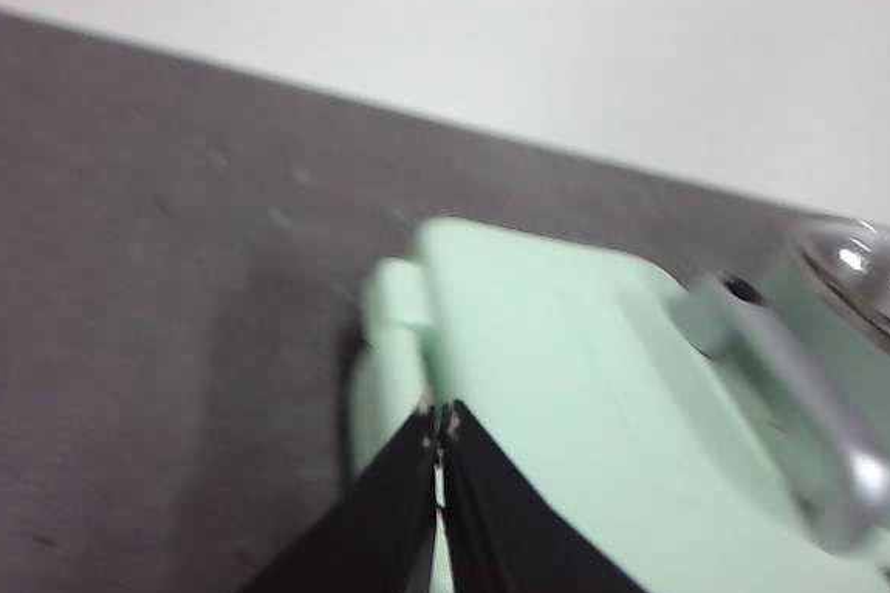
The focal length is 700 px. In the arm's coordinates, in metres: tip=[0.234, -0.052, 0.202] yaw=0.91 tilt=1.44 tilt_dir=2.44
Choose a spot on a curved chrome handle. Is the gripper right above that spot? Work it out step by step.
Curved chrome handle: at (723, 313)
Where the gripper would land: below the image
Offset right in the image ≈ 0.157 m
Offset up in the image ≈ 0.186 m
Image right, in the arm's axes = (cos(yaw), sin(yaw)) = (cos(0.91), sin(0.91)) = (0.614, 0.790)
Image up, in the arm's axes = (-sin(yaw), cos(yaw)) = (-0.790, 0.614)
Move = offset right * image right + offset up * image up = 0.157 * (0.614, 0.790) + 0.186 * (-0.790, 0.614) = (-0.051, 0.238) m
Target = tip + move = (0.234, -0.052) + (-0.051, 0.238) = (0.183, 0.186) m
Distance to move = sqrt((-0.051)^2 + 0.238^2) = 0.243 m
Lined up (within 0.02 m)? 0.243 >= 0.02, so no
